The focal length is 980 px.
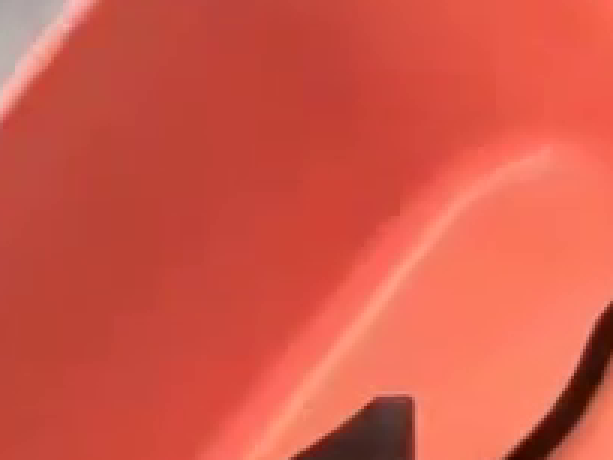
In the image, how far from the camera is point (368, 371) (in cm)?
27.6

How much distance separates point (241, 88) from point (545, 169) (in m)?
0.088

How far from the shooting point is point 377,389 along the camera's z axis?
272 mm

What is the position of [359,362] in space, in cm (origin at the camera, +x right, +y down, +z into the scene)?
(1.6, 3.8, 27.8)

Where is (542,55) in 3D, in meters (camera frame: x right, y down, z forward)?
(0.058, -0.043, 0.235)

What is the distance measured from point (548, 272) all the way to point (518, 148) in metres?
0.037

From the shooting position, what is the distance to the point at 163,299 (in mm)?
259

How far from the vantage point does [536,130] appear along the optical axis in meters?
0.265

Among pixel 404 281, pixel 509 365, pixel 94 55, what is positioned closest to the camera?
pixel 94 55

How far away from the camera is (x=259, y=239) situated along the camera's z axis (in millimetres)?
266

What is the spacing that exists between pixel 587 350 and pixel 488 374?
30 millimetres

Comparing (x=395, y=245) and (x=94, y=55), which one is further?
(x=395, y=245)

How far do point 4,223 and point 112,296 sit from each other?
0.113 feet

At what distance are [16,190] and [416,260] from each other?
111 mm

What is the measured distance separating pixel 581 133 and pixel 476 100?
0.030 metres

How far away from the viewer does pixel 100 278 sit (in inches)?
9.73

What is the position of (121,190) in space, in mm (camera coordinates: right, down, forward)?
(-42, -9, 239)

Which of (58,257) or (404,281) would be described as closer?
(58,257)

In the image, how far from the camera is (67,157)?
0.749 feet

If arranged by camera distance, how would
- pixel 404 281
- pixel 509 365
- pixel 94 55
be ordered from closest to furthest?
1. pixel 94 55
2. pixel 509 365
3. pixel 404 281

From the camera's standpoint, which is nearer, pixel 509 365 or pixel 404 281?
pixel 509 365

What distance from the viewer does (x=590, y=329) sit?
243 millimetres

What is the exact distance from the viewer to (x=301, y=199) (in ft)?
0.874
